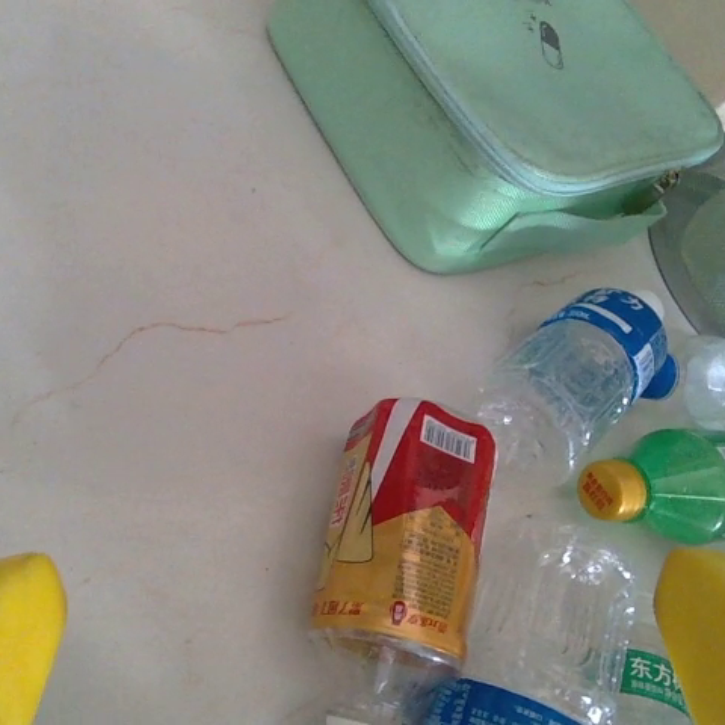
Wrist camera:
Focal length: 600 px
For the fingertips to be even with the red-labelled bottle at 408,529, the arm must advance 0.094 m.
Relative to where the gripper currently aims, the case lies 0.090 m right and 0.051 m up.
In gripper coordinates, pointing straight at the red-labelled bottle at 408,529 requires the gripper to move down.
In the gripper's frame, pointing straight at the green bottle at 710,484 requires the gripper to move down.
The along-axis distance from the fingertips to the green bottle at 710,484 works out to 0.169 m.
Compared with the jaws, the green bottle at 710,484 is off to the right.
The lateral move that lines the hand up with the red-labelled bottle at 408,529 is 0.019 m right.
